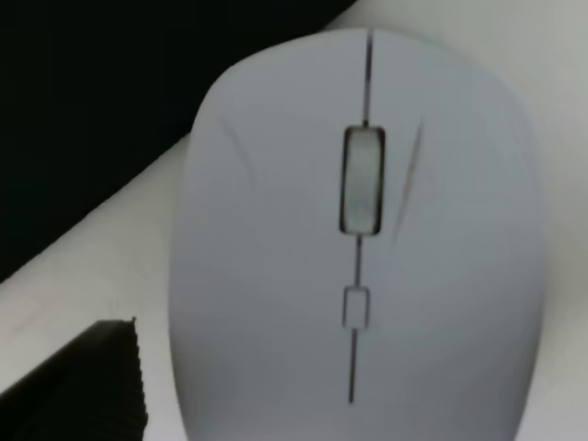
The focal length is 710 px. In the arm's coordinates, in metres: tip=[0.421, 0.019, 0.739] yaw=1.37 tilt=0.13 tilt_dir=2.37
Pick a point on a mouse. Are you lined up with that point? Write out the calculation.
Mouse: at (358, 229)
Where the gripper would land: (372, 337)
Offset right in the picture ≈ -0.003 m
Offset up in the picture ≈ 0.023 m
Picture right, in the arm's axes = (cos(yaw), sin(yaw)) = (cos(1.37), sin(1.37)) = (0.199, 0.980)
Picture up, in the arm's axes = (-sin(yaw), cos(yaw)) = (-0.980, 0.199)
Move = offset right * picture right + offset up * picture up = -0.003 * (0.199, 0.980) + 0.023 * (-0.980, 0.199) = (-0.023, 0.002) m
New position = tip + move = (0.421, 0.019) + (-0.023, 0.002) = (0.398, 0.021) m
Distance to move = sqrt((-0.023)^2 + 0.002^2) = 0.023 m
Lined up (within 0.02 m)? 0.023 >= 0.02, so no
